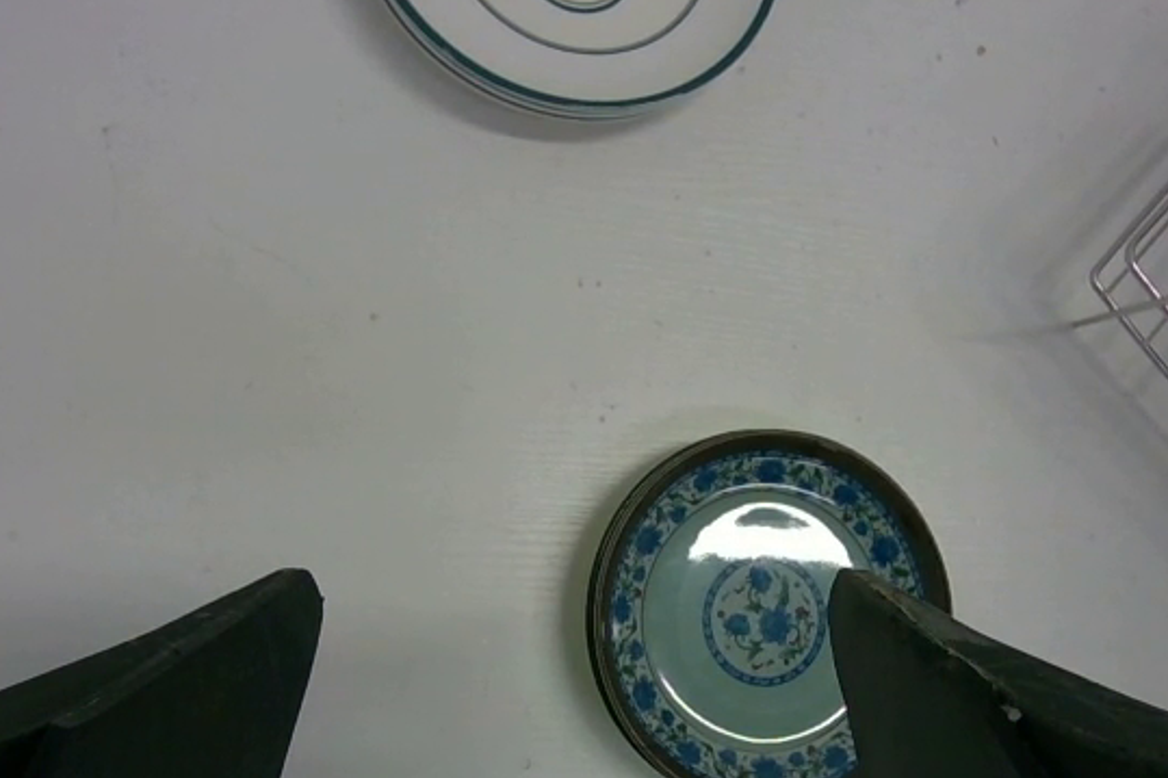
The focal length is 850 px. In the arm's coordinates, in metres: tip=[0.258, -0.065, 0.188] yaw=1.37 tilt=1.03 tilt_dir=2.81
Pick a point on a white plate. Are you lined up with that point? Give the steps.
White plate: at (584, 40)
Spot straight below the gripper: (488, 600)
Gap right in the picture ≈ 0.035 m
Gap up in the picture ≈ 0.229 m
Picture right, in the arm's axes = (cos(yaw), sin(yaw)) = (cos(1.37), sin(1.37)) = (0.199, 0.980)
Picture up, in the arm's axes = (-sin(yaw), cos(yaw)) = (-0.980, 0.199)
Move = gap right × picture right + gap up × picture up = 0.035 × (0.199, 0.980) + 0.229 × (-0.980, 0.199) = (-0.217, 0.080) m
Goal = tip + move = (0.258, -0.065) + (-0.217, 0.080) = (0.041, 0.015) m
Distance to move = √((-0.217)² + 0.080²) = 0.231 m
Lined up (within 0.02 m)? 0.231 ≥ 0.02, so no
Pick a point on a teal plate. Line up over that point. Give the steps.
Teal plate: at (722, 553)
Spot straight below the gripper: (488, 600)
Gap right in the picture ≈ 0.091 m
Gap up in the picture ≈ 0.019 m
Picture right, in the arm's axes = (cos(yaw), sin(yaw)) = (cos(1.37), sin(1.37)) = (0.199, 0.980)
Picture up, in the arm's axes = (-sin(yaw), cos(yaw)) = (-0.980, 0.199)
Move = gap right × picture right + gap up × picture up = 0.091 × (0.199, 0.980) + 0.019 × (-0.980, 0.199) = (-0.001, 0.093) m
Goal = tip + move = (0.258, -0.065) + (-0.001, 0.093) = (0.257, 0.028) m
Distance to move = √((-0.001)² + 0.093²) = 0.093 m
Already lined up (within 0.02 m)? 0.093 ≥ 0.02, so no
